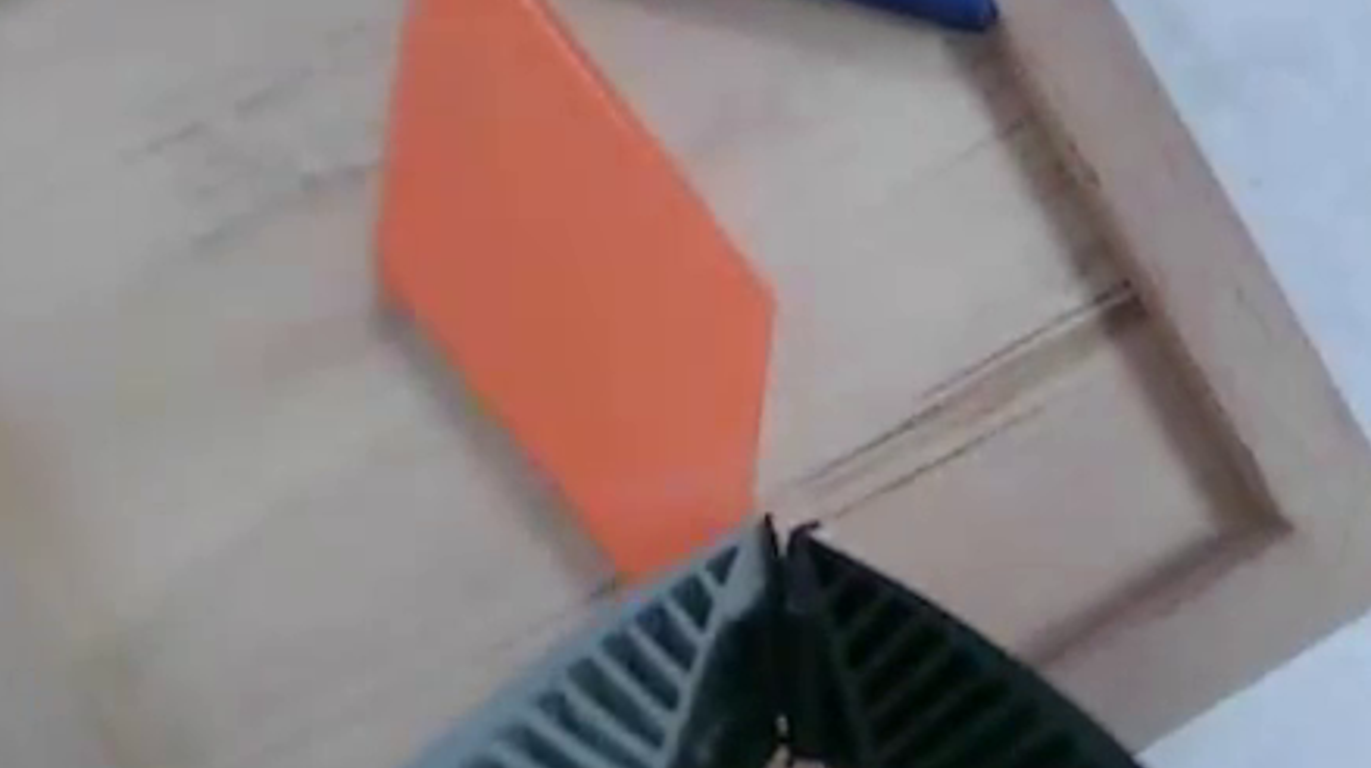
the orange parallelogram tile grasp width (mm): 27
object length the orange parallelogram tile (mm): 51
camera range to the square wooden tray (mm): 131
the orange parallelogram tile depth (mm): 125
